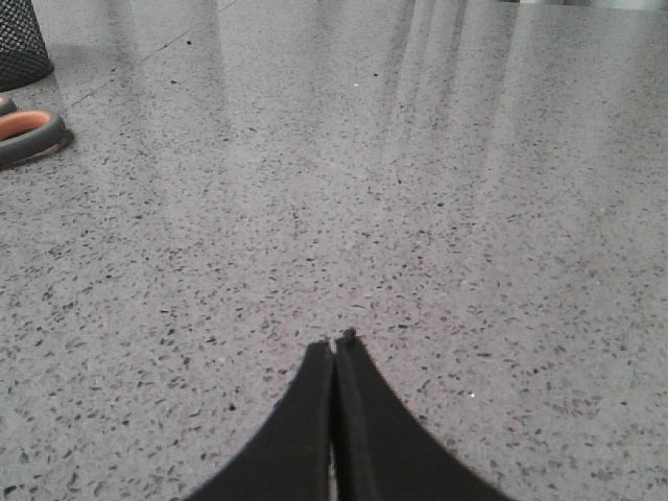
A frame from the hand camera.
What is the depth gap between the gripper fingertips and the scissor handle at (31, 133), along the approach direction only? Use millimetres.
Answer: 178 millimetres.
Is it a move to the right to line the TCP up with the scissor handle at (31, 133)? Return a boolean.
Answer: False
